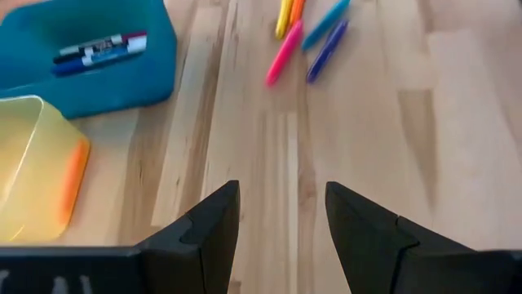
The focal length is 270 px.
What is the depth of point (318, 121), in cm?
25.4
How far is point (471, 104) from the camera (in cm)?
23.6
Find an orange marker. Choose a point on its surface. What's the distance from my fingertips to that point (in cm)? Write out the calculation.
Where the fingertips would meet: at (287, 195), depth ≈ 11.0 cm
Orange marker: at (72, 176), depth ≈ 26.0 cm
Ahead = object depth − fingertip depth = 26.0 − 11.0 = 15.0 cm
Right of the fingertips ≈ -19.9 cm
Down from the fingertips ≈ 0.8 cm
Distance = √(ahead² + right² + down²) = √(15.0² + (-19.9)² + 0.8²) = 24.9 cm
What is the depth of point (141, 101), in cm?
29.0
